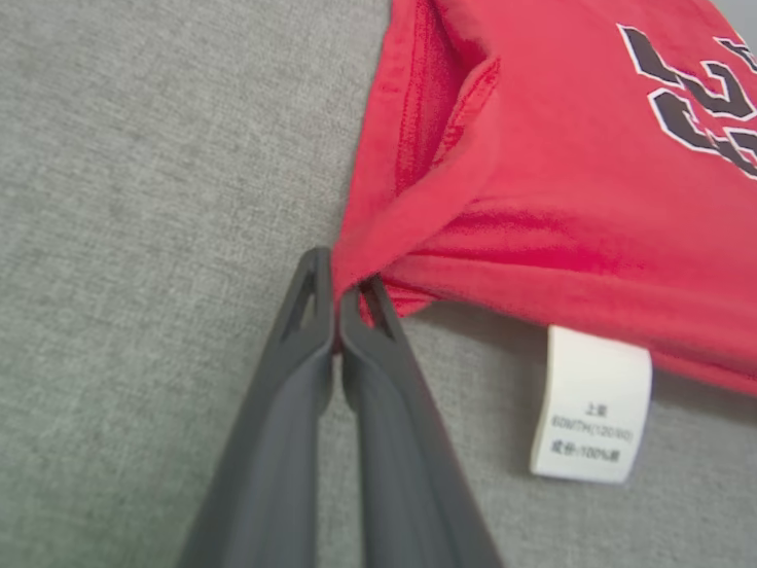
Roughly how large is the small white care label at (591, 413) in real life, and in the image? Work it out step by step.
True size ≈ 3.2 cm
Endpoints: (582, 480), (602, 339)
Apparent size = √((602 − 582)² + (480 − 339)²) = 142 px
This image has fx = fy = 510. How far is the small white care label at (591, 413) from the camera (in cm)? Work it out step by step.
Distance from the camera = focal length × true size / apparent size = 510 × 3.2 / 142 = 11.5 cm
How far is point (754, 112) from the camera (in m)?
0.257
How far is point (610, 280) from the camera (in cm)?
13.7
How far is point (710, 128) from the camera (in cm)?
22.9
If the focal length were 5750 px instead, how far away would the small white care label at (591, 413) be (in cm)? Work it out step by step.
Distance from the camera = focal length × true size / apparent size = 5750 × 3.2 / 142 = 129.6 cm
